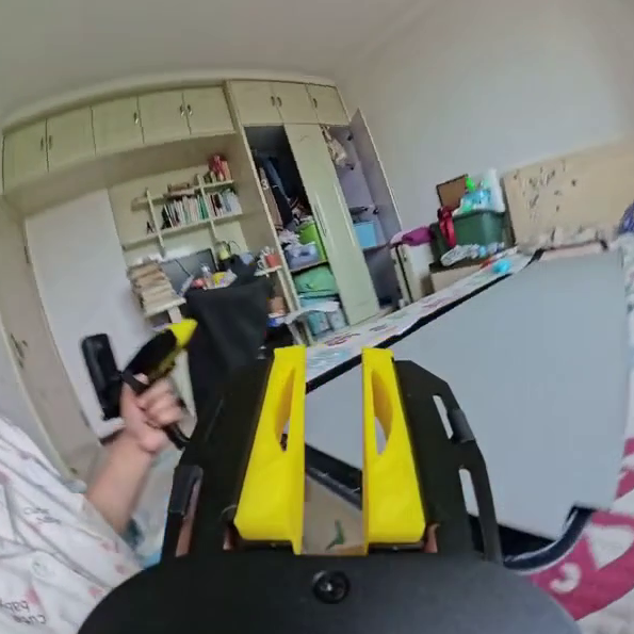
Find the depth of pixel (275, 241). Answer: roughly 2.41 m
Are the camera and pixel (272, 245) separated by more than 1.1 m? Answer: yes
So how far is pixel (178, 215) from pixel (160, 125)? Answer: roughly 0.81 m
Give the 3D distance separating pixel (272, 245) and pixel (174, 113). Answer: roughly 1.47 m
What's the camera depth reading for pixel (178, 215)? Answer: roughly 2.45 m
